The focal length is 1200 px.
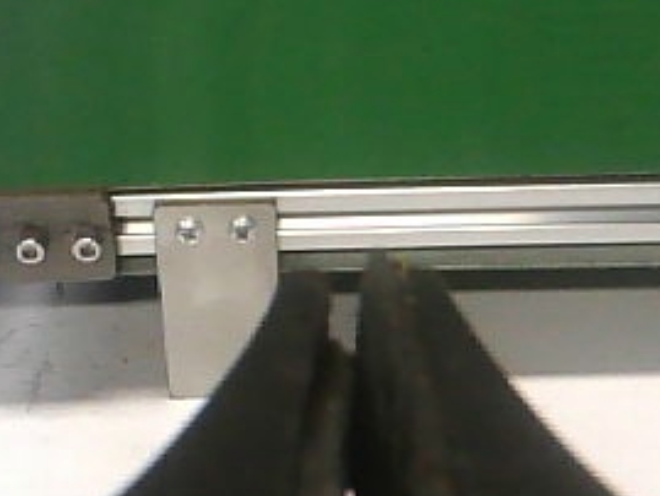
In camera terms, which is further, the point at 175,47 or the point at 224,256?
the point at 175,47

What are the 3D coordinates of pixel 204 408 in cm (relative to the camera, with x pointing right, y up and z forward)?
(-0.9, -1.2, 9.1)

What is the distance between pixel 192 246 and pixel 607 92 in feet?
0.448

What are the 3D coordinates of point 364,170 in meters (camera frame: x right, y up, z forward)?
(0.010, 0.021, 0.336)

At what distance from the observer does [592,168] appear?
33.5 centimetres

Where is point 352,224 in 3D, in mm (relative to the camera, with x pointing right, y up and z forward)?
(6, 6, 334)

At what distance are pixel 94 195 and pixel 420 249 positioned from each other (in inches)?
3.56

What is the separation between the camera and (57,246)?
13.06 inches

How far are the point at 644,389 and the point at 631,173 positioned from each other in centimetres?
7.2

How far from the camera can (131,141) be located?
13.85 inches

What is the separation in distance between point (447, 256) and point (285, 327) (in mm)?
238

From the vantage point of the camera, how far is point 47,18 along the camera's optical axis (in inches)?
16.54

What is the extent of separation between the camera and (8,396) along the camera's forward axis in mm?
370

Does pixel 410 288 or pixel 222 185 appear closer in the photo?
pixel 410 288

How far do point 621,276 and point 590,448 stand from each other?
7.7cm

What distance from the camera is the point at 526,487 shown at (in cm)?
7.8

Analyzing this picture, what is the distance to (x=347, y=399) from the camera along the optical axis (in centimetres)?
10.8

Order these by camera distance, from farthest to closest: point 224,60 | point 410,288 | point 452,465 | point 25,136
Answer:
point 224,60 → point 25,136 → point 410,288 → point 452,465

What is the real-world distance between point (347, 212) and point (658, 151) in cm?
9.1

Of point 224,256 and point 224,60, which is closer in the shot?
point 224,256

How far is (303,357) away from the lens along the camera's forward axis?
3.86 inches

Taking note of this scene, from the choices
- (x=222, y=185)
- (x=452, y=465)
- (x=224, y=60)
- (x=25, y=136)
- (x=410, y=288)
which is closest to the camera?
(x=452, y=465)

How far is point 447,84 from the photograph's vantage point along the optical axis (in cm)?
37.5
